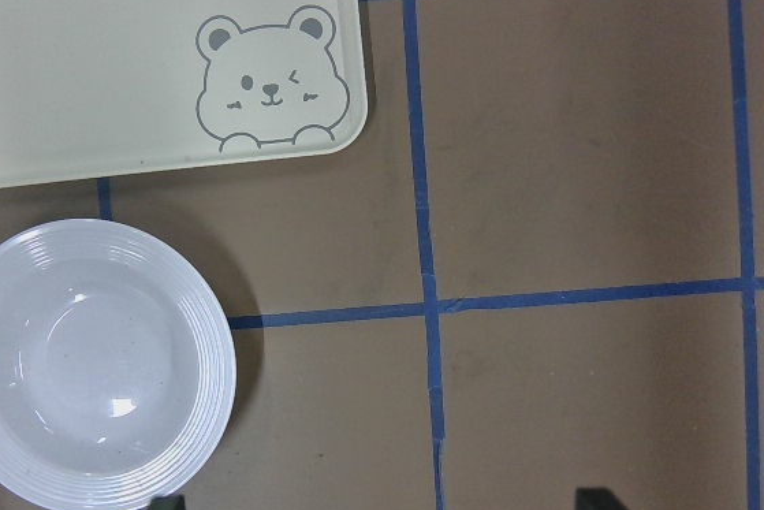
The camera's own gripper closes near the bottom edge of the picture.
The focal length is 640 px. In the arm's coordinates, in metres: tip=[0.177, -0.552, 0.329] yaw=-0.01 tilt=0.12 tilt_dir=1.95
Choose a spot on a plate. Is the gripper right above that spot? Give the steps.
Plate: pixel (88, 365)
Going straight down, the gripper lands at: (366, 349)
Offset right in the image ≈ -0.219 m
Offset up in the image ≈ -0.007 m
Image right, in the arm's axes = (cos(yaw), sin(yaw)) = (cos(-0.01), sin(-0.01)) = (1.000, -0.010)
Image up, in the arm's axes = (-sin(yaw), cos(yaw)) = (0.010, 1.000)
Move = offset right × image right + offset up × image up = -0.219 × (1.000, -0.010) + (-0.007) × (0.010, 1.000) = (-0.219, -0.005) m
Target = tip + move = (0.177, -0.552) + (-0.219, -0.005) = (-0.042, -0.557) m
Length of the move = √((-0.219)² + (-0.005)²) = 0.219 m
Lined up (within 0.02 m)? 0.219 ≥ 0.02, so no
